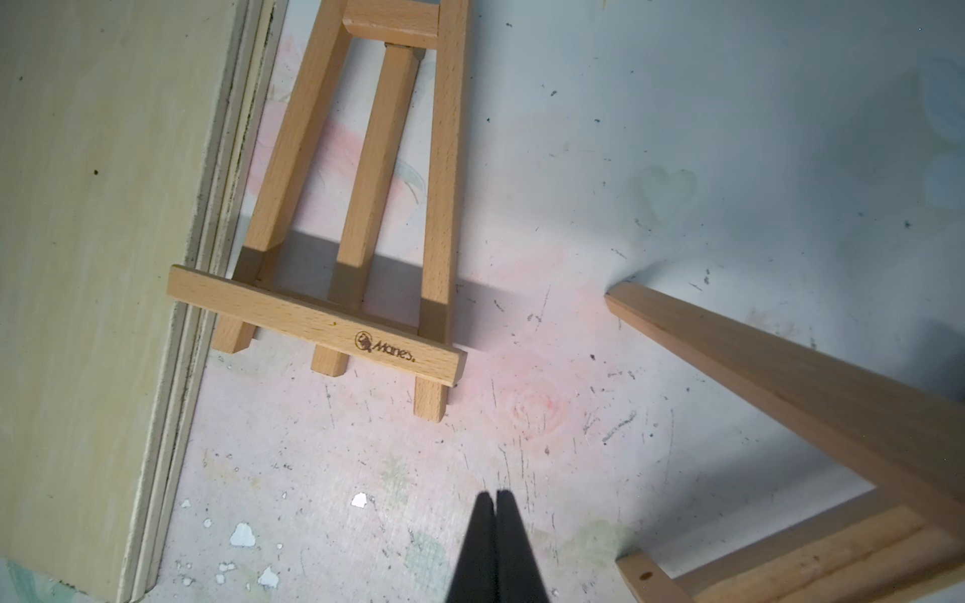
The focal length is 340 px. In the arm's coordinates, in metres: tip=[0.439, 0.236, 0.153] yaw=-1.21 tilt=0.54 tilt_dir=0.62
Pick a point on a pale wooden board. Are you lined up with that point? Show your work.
Pale wooden board: at (115, 107)
Spot straight below the gripper: (517, 400)
Error right in the picture ≈ -0.323 m
Error up in the picture ≈ 0.209 m
Picture right, in the arm's axes = (cos(yaw), sin(yaw)) = (cos(-1.21), sin(-1.21)) = (0.353, -0.936)
Picture up, in the arm's axes = (-sin(yaw), cos(yaw)) = (0.936, 0.353)
Move = error right × picture right + error up × picture up = -0.323 × (0.353, -0.936) + 0.209 × (0.936, 0.353) = (0.082, 0.376) m
Target = tip + move = (0.439, 0.236) + (0.082, 0.376) = (0.521, 0.612) m
Distance to move = √(0.082² + 0.376²) = 0.385 m
Lined up (within 0.02 m)? 0.385 ≥ 0.02, so no
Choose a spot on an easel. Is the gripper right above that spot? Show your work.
Easel: at (413, 26)
Spot straight below the gripper: (517, 400)
Error right in the picture ≈ -0.067 m
Error up in the picture ≈ 0.230 m
Picture right, in the arm's axes = (cos(yaw), sin(yaw)) = (cos(-1.21), sin(-1.21)) = (0.353, -0.936)
Picture up, in the arm's axes = (-sin(yaw), cos(yaw)) = (0.936, 0.353)
Move = error right × picture right + error up × picture up = -0.067 × (0.353, -0.936) + 0.230 × (0.936, 0.353) = (0.192, 0.144) m
Target = tip + move = (0.439, 0.236) + (0.192, 0.144) = (0.631, 0.380) m
Distance to move = √(0.192² + 0.144²) = 0.240 m
Lined up (within 0.02 m)? 0.240 ≥ 0.02, so no
